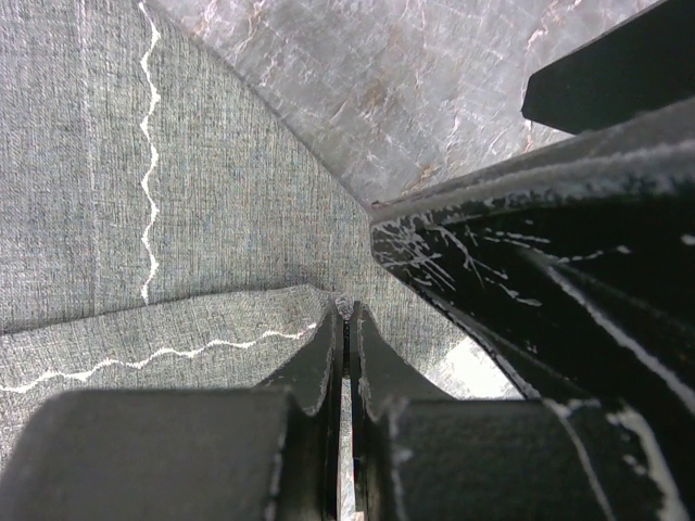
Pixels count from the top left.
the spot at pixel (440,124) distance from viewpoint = 203 mm.
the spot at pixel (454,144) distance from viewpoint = 204 mm.
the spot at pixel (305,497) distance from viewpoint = 56 mm.
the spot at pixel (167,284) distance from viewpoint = 183 mm.
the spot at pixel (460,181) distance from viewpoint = 61 mm.
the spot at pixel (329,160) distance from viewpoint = 195 mm.
